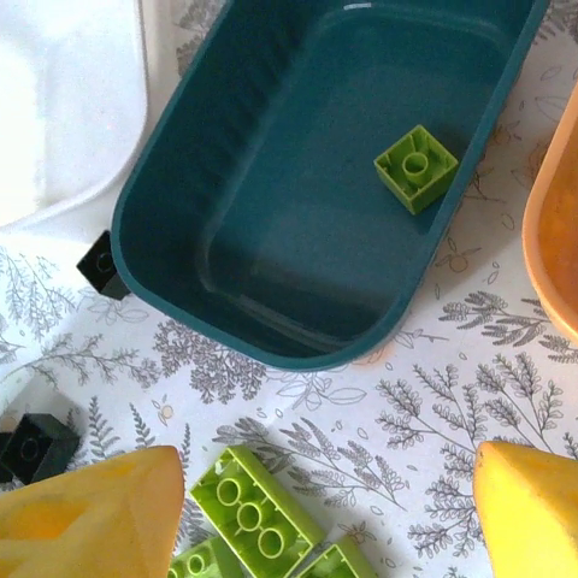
Q: Determine whether the black square lego at x=42, y=446 is narrower than 0.019 metres. True or false?
A: False.
Q: Using depth, how far is the black square lego at x=42, y=446 from the bare dark teal tray at x=261, y=231, in m? Digits only.
A: 0.181
Q: How much distance separates the camera from the bare dark teal tray, in m? Digits only.
A: 0.286
Q: Guess how far the black square lego at x=42, y=446 is from the lens. Give it in m. Digits only.
A: 0.274
